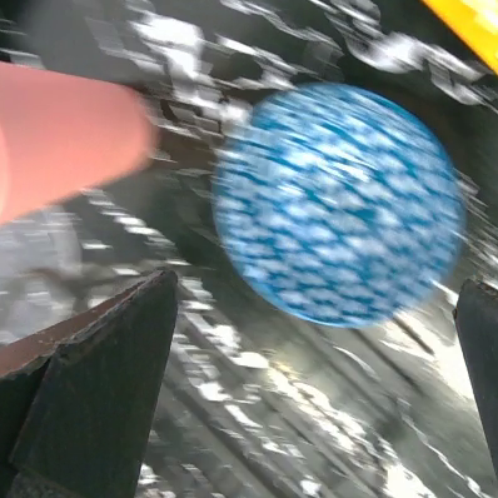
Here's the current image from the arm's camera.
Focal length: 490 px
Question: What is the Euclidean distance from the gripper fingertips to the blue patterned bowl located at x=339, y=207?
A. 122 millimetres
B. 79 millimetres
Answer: A

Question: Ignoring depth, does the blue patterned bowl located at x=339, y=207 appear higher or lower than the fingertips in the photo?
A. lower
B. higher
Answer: B

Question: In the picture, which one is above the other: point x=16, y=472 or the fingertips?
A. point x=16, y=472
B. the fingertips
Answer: B

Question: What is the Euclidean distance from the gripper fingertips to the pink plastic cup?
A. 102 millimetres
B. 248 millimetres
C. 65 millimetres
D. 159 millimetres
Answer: D

